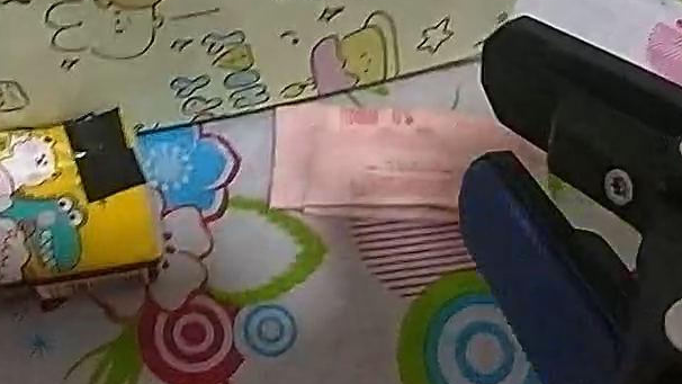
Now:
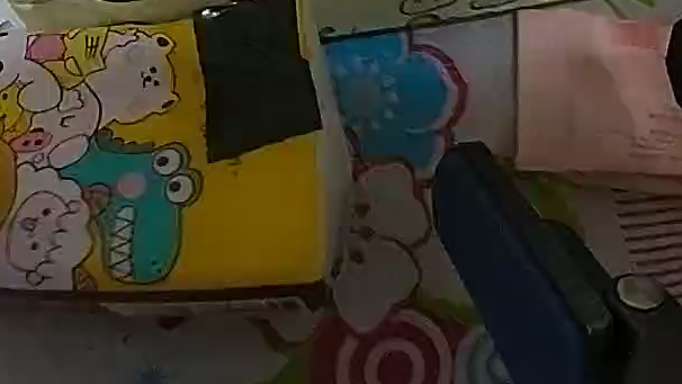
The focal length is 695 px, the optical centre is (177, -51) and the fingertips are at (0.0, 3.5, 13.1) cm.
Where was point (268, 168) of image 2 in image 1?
[123, 204]
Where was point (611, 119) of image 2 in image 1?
[341, 174]
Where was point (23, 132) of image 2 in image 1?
out of view
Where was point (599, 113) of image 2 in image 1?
[331, 170]
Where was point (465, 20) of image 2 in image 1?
[235, 115]
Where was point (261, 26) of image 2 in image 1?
[103, 130]
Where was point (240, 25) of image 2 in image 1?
[92, 130]
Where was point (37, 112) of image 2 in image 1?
out of view
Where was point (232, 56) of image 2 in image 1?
[89, 147]
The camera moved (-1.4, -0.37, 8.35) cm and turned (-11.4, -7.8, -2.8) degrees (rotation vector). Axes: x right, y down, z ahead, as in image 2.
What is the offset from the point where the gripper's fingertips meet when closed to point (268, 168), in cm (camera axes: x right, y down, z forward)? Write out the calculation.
Match in image 1: (123, 204)
Lens distortion: too large to triangulate
Depth ~ 10.1 cm
Right of the camera = (x - centre x) * depth / focal length = (268 - 177) * 10.1 / 695 = 1.3 cm
Down from the camera = (y - centre y) * depth / focal length = (168 - (-51)) * 10.1 / 695 = 3.2 cm
Offset = (right, down, depth) - fingertips = (1.3, 3.2, 10.1) - (0.0, 3.5, 13.1) = (1.3, -0.3, -3.0) cm
Between the fingers? maybe
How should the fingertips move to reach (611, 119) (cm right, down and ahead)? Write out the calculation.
Match in image 1: (341, 174)
Lens distortion: too large to triangulate
Depth ~ 12.0 cm
Right of the camera ~ 9.0 cm
Down from the camera ~ 3.5 cm
Offset = (right, down, depth) - fingertips = (9.0, 3.5, 12.0) - (0.0, 3.5, 13.1) = (9.0, 0.0, -1.1) cm
Between the fingers? no
